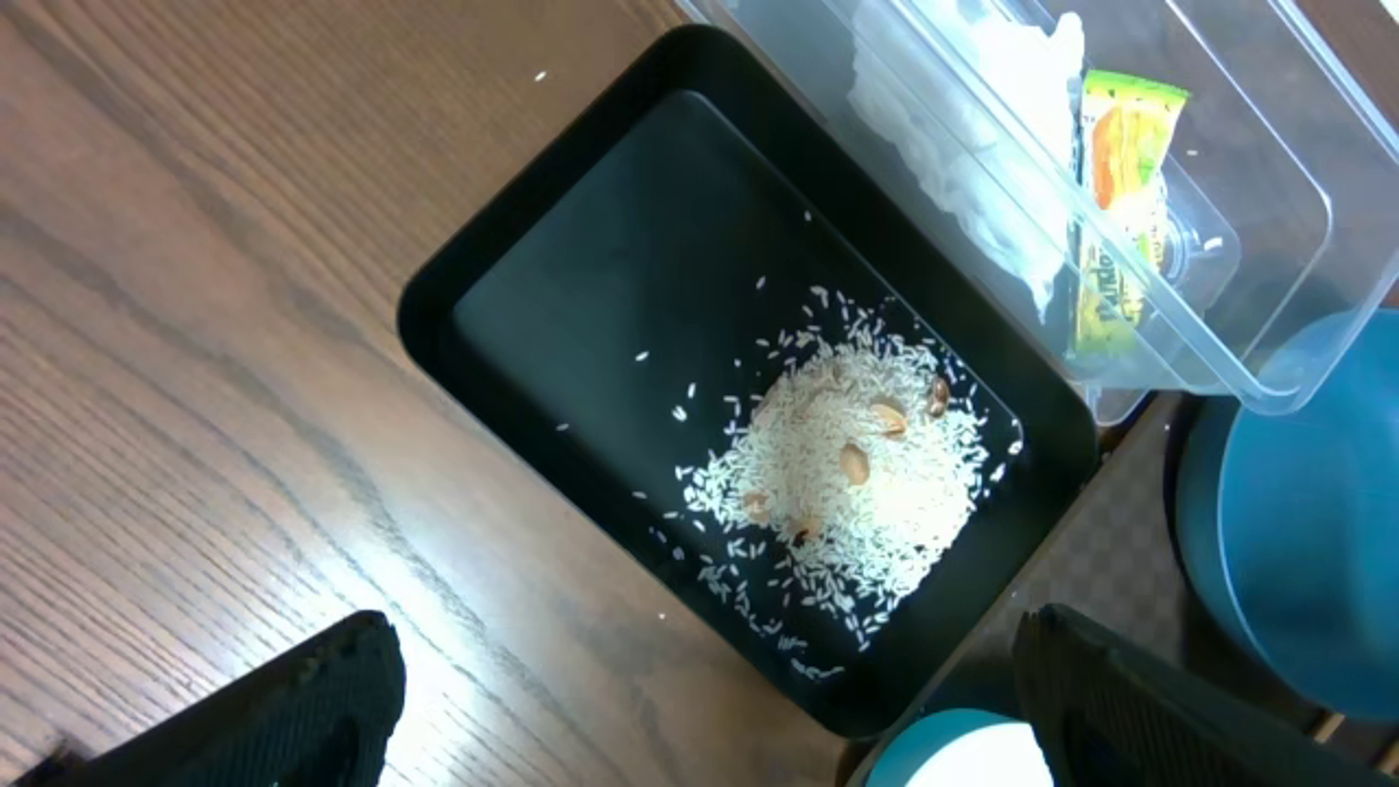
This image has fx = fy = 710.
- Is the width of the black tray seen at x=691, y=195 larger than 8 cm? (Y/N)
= Y
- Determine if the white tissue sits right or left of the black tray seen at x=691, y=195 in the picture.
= right
